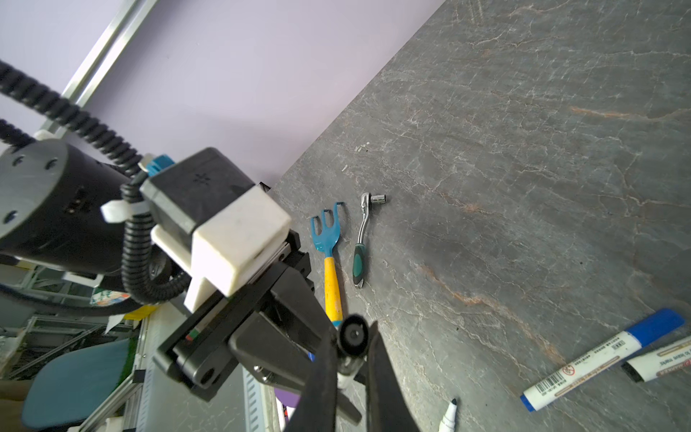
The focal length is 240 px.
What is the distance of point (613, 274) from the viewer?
0.228 metres

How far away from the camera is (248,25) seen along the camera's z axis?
1.598 feet

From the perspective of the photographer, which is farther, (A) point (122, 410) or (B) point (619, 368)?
(A) point (122, 410)

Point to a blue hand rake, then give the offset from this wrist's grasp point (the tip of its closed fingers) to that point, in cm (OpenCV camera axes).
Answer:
[328, 254], offset (-3.5, 2.5, 32.7)

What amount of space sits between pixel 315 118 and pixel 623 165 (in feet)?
1.887

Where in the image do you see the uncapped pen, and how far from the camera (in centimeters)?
[449,414], 24.7 centimeters

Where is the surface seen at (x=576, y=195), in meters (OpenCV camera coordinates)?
(0.251, -0.013, 0.268)

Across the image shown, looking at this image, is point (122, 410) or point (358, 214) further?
point (122, 410)

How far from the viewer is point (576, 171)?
0.278m

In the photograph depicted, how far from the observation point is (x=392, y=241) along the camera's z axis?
14.92 inches

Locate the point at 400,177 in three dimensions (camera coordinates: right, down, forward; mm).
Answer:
(88, -50, 421)

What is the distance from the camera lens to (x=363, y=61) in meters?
0.607

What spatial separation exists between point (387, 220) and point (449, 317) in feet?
0.529

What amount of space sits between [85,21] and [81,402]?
169.1 cm

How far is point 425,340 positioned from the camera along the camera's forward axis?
0.296 m

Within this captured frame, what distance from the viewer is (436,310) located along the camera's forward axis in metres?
0.302

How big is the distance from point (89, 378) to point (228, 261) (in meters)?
1.979

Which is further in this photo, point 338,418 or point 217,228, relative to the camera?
point 338,418

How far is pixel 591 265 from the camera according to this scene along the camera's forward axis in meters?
0.239
